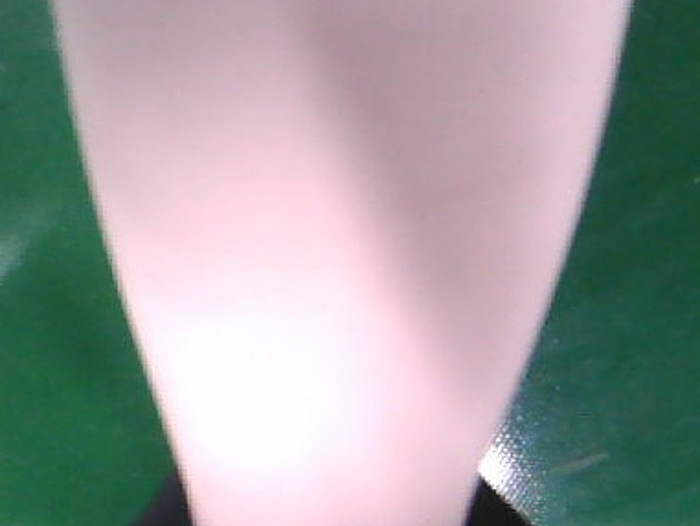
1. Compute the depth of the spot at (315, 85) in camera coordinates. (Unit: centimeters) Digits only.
7.6
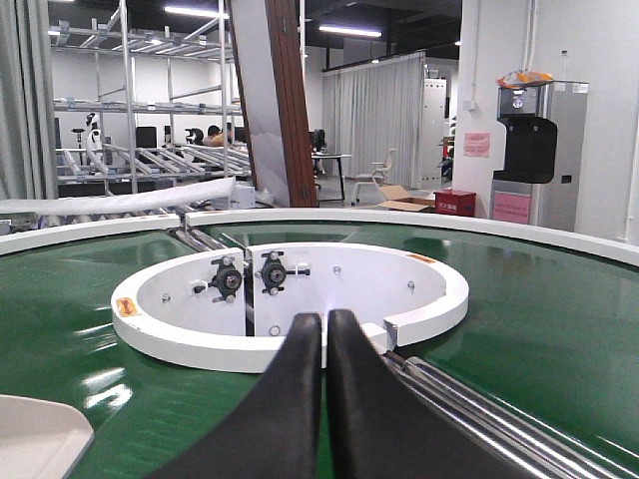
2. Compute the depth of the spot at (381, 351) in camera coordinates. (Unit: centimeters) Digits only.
69.9
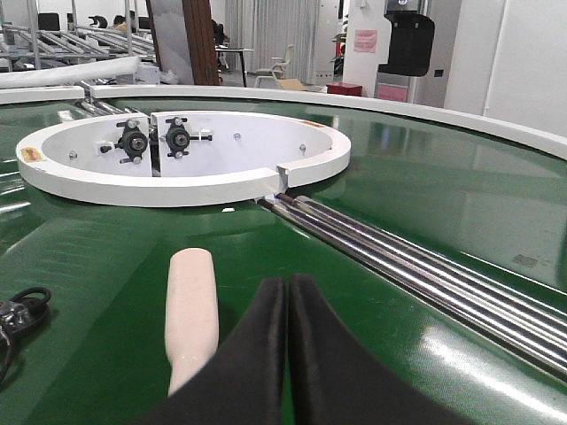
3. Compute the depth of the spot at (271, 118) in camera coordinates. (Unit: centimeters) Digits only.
116.5
